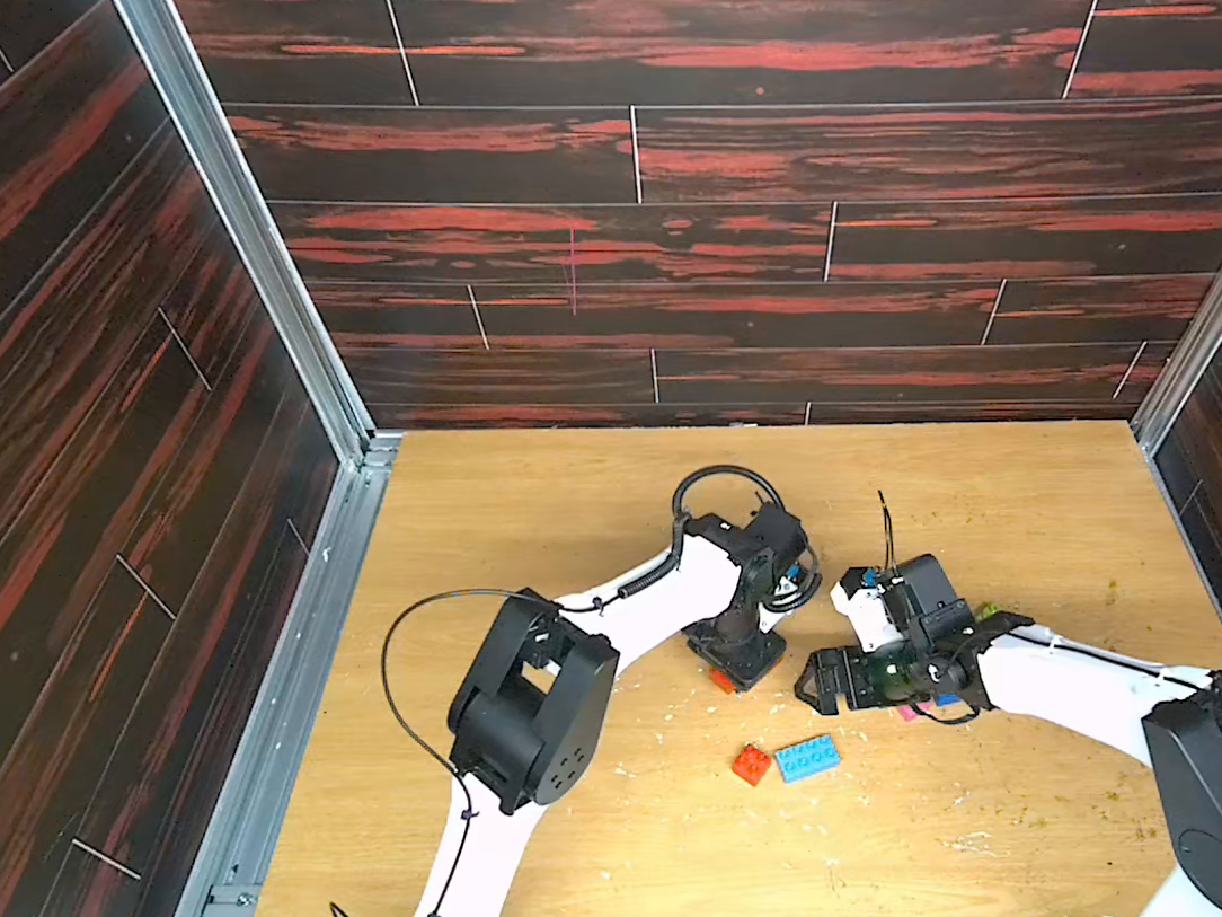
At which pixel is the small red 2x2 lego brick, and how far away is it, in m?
(750, 763), 0.901 m
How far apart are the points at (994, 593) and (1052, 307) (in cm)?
38.1
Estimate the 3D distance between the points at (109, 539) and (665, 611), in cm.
53.8
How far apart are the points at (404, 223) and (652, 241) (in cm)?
29.5
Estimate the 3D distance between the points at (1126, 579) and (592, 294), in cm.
78.3
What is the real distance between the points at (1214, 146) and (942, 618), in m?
0.631
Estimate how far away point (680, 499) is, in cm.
85.8
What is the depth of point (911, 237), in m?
0.973
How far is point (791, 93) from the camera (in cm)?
84.8
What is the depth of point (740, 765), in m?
0.899
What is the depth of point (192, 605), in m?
0.890
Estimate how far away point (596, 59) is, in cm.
82.5
